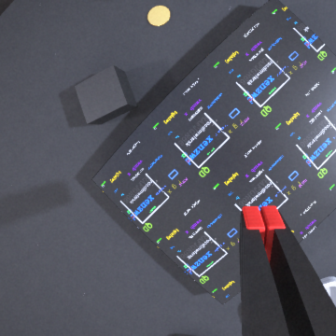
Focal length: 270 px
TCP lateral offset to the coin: 7.5 centimetres left
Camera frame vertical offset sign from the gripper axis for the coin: up
